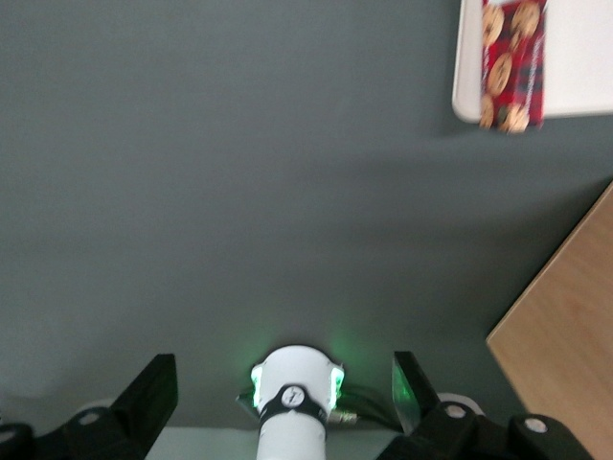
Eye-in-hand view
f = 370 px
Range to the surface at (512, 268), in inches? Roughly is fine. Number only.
25
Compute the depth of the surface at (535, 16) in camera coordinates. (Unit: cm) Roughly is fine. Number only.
45
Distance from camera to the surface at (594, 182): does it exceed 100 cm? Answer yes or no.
No.
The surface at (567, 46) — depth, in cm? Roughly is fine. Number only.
49
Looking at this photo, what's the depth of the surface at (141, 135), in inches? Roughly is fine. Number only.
22
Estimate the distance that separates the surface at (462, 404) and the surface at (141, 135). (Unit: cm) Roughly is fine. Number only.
58
